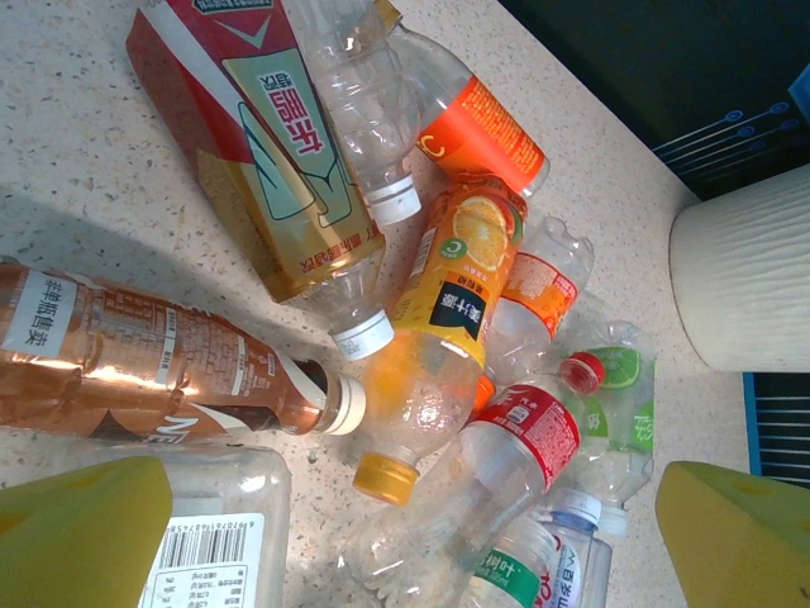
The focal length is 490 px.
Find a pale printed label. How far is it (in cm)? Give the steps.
Location: (43, 310)
Edges: (28, 354), (54, 277)
Size in the image = √((54 - 28)² + (354 - 277)²) = 81 px
Real size ≈ 2.6 cm
Distance = focal length · real size / size in the image = 490 · 2.6 / 81 = 15.7 cm
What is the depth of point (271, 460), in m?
0.197
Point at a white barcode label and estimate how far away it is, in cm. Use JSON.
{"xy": [209, 554], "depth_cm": 17.7}
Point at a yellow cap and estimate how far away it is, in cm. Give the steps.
Location: (384, 478)
Edges: (357, 468), (412, 488)
Size in the image = √((412 - 357)² + (488 - 468)²) = 59 px
Real size ≈ 2.9 cm
Distance = focal length · real size / size in the image = 490 · 2.9 / 59 = 24.1 cm
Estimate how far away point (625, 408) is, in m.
0.369
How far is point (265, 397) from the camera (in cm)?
20.7
